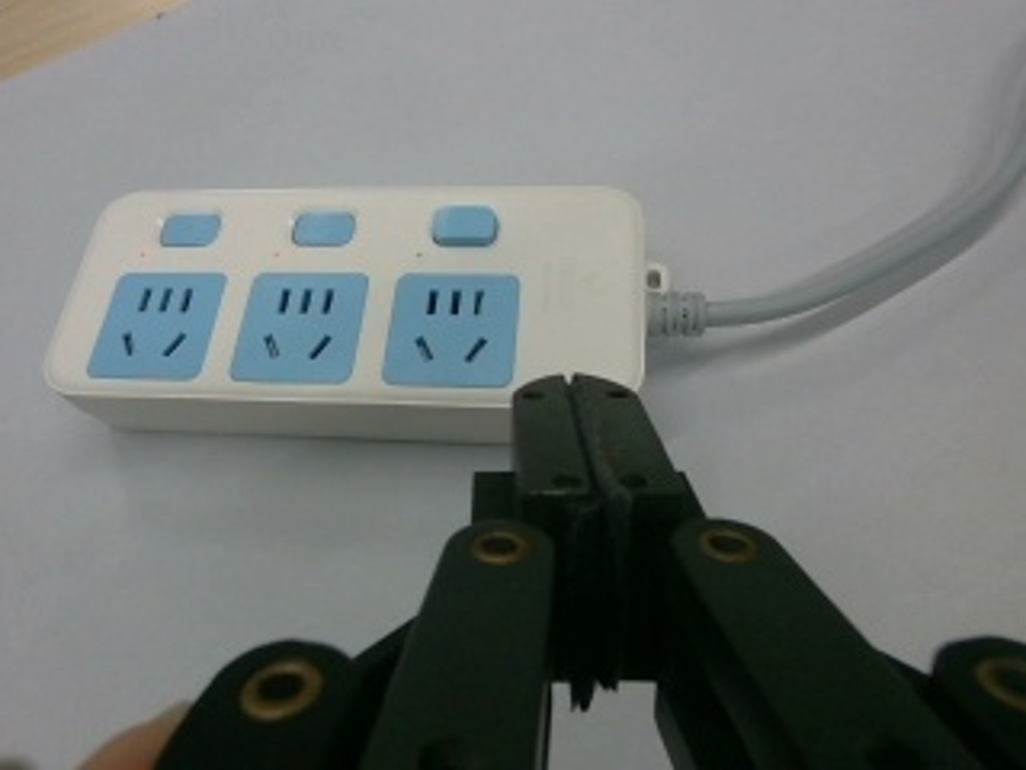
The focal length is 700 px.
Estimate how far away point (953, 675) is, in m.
0.057
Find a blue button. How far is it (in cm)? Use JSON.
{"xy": [463, 222], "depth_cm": 19.6}
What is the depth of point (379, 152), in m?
0.254
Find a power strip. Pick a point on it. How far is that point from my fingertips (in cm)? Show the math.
Where the fingertips would meet: at (572, 431), depth ≈ 11.4 cm
Power strip: at (283, 312), depth ≈ 19.1 cm
Ahead = object depth − fingertip depth = 19.1 − 11.4 = 7.7 cm
Right of the fingertips ≈ -7.3 cm
Down from the fingertips ≈ -2.7 cm
Total distance = √(ahead² + right² + down²) = √(7.7² + (-7.3)² + (-2.7)²) = 10.9 cm
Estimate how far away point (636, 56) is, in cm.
26.4
